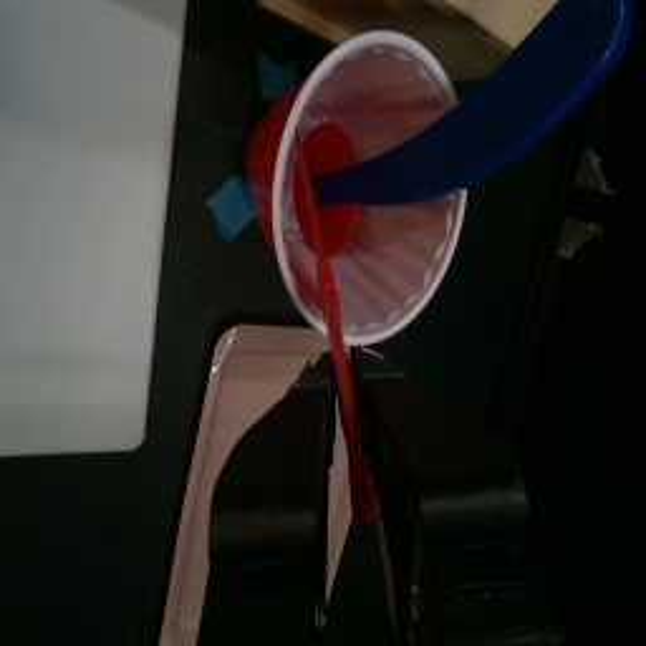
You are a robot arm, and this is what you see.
Q1. How far is pixel column 293, row 622 from where the picture was taken? (in millimeters) Digits only.
A1. 64

Q2. How far is pixel column 518, row 286 from where the picture was taken? (in millimeters) Digits only.
A2. 407

Q3. How far is pixel column 240, row 541 from where the picture was taken? (in millimeters) Digits only.
A3. 70

Q4. How far is pixel column 334, row 521 from where the picture was taken? (in millimeters) Digits only.
A4. 363

Q5. How far is pixel column 31, row 316 from where the picture was taken? (in millimeters) Digits only.
A5. 218

Q6. How far is pixel column 64, row 240 from where the picture was taken? (in millimeters) Digits only.
A6. 216

Q7. Can you measure pixel column 523, row 240 to pixel column 240, row 541? (in millimeters) Digits only.
A7. 399

